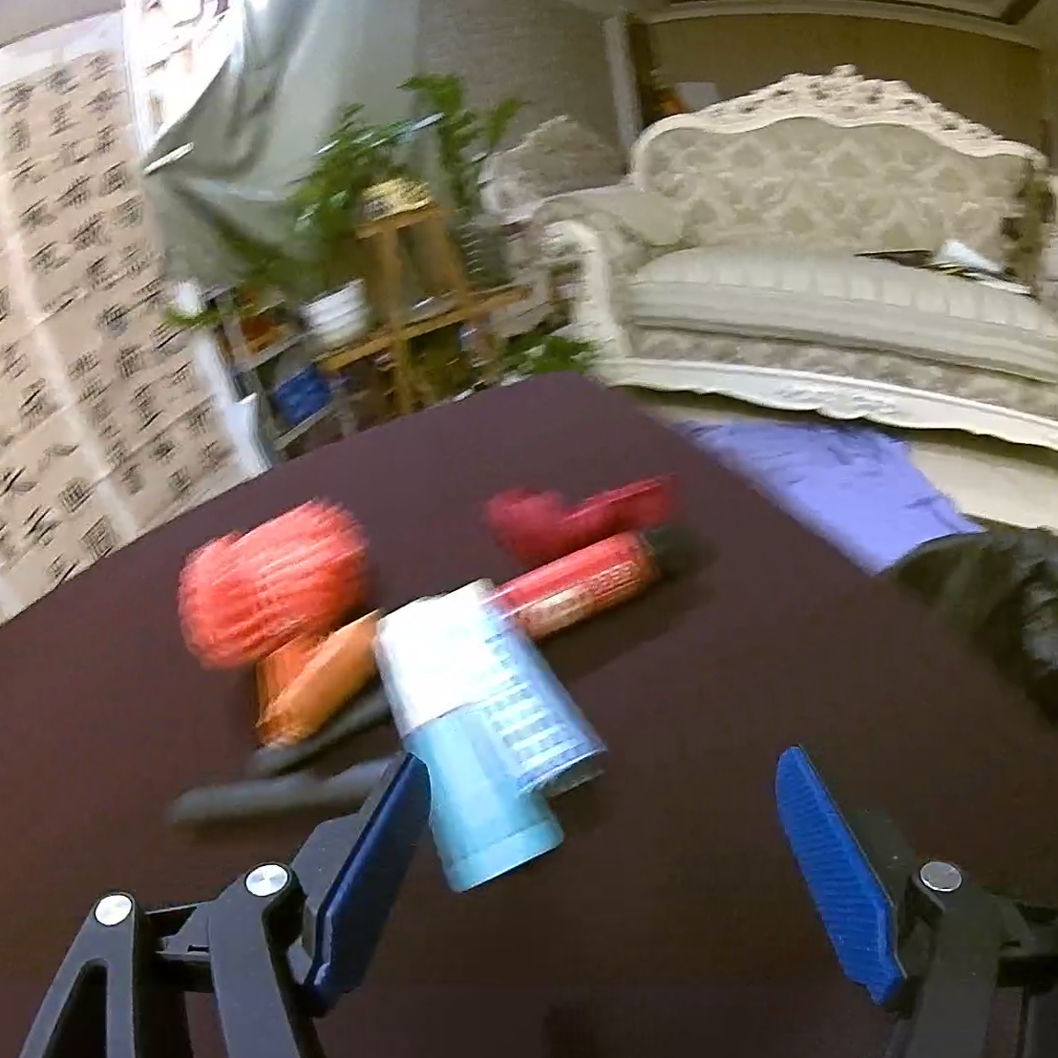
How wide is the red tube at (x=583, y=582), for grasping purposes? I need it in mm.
Around 22 mm
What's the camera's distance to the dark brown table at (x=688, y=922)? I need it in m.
Around 0.127 m
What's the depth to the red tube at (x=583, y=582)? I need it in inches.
Around 7.7 in
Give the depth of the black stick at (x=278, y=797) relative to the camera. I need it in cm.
Around 15.7 cm
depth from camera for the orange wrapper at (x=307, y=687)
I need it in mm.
Around 165 mm
